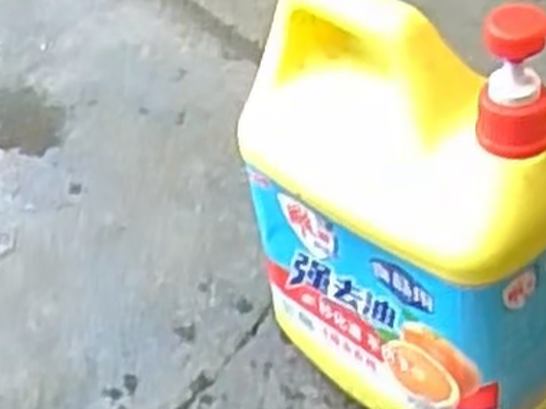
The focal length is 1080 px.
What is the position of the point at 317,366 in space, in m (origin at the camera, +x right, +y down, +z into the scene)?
(0.030, 0.108, 0.725)

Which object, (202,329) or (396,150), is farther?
(202,329)

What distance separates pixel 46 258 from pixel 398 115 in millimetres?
410

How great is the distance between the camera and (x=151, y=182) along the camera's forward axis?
36.78 inches

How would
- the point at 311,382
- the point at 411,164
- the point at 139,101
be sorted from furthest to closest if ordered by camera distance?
the point at 139,101 → the point at 311,382 → the point at 411,164

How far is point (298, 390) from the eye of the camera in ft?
2.441

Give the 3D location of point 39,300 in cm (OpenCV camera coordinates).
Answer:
(-18.5, 7.6, 85.8)

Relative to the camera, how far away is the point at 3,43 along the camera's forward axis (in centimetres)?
115.1

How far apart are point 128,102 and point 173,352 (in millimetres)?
320

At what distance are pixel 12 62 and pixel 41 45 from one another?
0.116 ft

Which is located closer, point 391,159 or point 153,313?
point 391,159

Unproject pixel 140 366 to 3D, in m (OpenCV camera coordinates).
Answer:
(-0.096, 0.118, 0.788)

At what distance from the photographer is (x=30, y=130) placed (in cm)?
101.2

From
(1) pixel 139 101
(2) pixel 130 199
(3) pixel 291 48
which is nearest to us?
(3) pixel 291 48

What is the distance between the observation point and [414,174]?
1.804 ft

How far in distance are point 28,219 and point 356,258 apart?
0.404 metres

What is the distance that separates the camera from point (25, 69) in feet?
3.609

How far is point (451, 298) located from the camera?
56.4 centimetres

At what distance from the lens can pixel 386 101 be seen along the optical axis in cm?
59.0

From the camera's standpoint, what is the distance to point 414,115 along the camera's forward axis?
0.575 meters

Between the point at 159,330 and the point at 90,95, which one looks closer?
the point at 159,330

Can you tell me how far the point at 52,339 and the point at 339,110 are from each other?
1.106ft

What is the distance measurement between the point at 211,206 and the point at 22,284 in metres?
0.165
